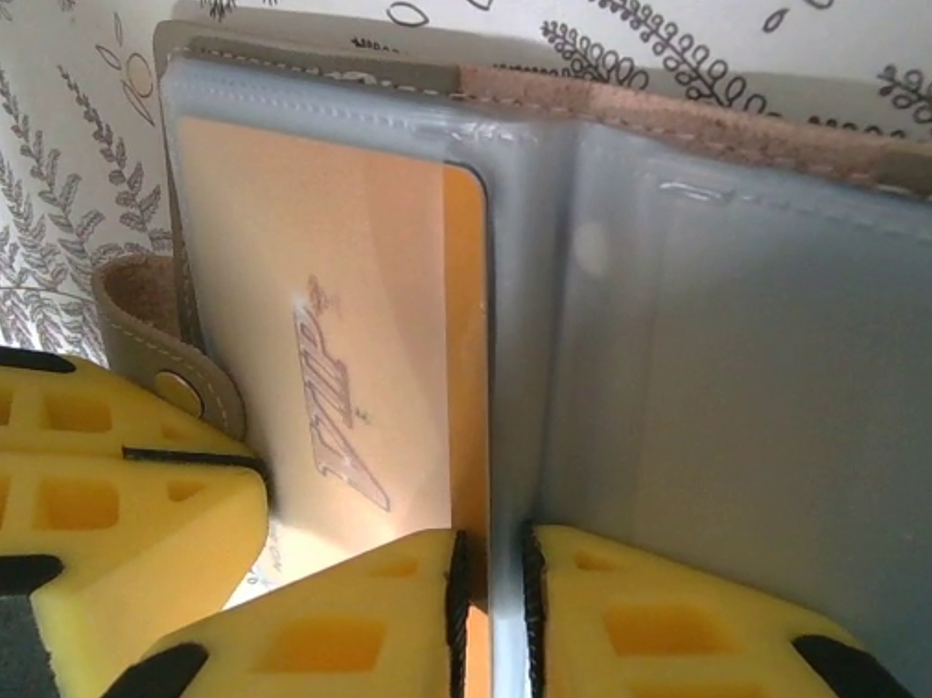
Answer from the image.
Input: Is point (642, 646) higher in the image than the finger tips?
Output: no
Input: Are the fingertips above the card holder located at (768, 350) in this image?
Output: no
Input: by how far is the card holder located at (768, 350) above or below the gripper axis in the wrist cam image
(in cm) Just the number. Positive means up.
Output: 4.0
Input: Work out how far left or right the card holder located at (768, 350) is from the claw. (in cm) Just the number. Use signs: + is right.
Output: 2.4
